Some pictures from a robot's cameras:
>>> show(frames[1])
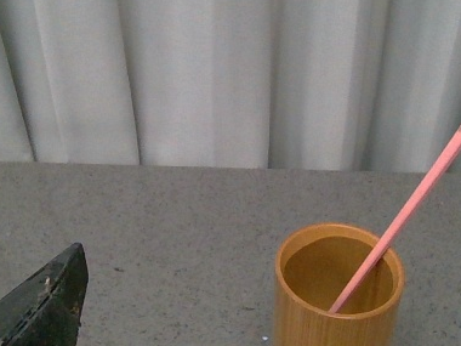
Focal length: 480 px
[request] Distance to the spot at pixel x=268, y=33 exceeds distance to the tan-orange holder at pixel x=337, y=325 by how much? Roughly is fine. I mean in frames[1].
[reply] 269 mm
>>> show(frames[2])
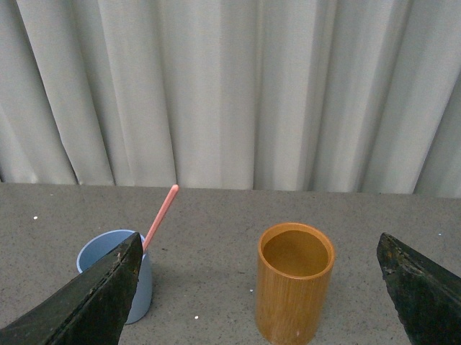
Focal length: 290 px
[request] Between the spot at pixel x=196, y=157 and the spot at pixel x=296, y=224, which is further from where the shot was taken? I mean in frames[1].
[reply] the spot at pixel x=196, y=157
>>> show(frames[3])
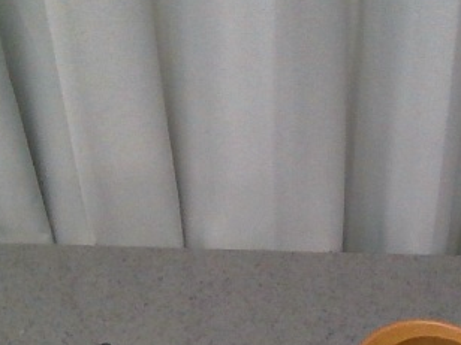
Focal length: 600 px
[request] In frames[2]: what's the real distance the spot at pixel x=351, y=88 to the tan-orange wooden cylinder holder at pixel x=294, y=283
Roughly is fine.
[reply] 415 mm
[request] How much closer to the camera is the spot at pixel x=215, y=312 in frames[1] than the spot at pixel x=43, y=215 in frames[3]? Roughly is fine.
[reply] 226 mm
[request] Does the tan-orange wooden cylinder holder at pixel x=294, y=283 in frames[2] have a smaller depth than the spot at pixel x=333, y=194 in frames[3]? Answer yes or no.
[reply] yes
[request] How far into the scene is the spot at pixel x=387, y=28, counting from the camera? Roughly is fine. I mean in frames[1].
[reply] 584 mm
